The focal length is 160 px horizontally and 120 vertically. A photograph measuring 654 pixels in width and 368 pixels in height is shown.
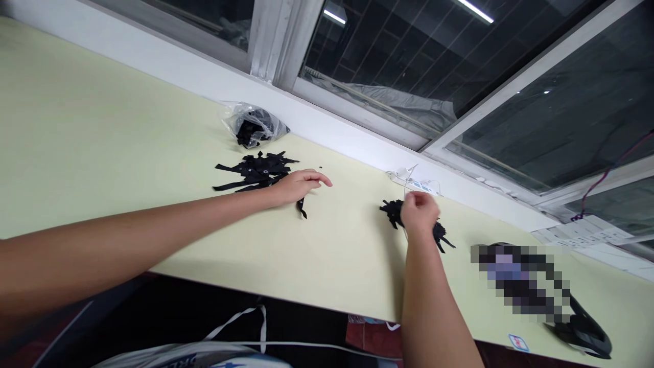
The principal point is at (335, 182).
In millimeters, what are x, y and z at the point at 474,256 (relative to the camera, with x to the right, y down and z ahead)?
(428, 305, 505)

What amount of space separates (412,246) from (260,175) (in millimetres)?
373

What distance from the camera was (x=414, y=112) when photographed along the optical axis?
82.4 cm

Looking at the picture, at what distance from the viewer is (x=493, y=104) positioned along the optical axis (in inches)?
21.64

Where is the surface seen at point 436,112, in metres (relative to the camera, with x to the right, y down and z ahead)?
(0.475, -0.439, 0.774)

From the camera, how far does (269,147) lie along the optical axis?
1.570 ft

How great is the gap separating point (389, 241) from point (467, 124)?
632 mm

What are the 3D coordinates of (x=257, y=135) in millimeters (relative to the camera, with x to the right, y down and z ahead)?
(-199, -156, 413)

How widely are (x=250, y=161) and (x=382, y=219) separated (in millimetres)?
388

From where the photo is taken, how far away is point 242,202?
0.235 metres

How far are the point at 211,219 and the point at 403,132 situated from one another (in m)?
0.762

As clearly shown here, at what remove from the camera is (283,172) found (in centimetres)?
41.0

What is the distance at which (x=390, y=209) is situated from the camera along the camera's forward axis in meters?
0.494

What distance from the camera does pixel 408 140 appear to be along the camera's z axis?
71.3cm

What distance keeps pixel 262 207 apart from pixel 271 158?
232mm

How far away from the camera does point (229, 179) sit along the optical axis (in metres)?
0.332

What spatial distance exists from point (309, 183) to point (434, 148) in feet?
2.138

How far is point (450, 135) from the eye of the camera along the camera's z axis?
65.3 cm
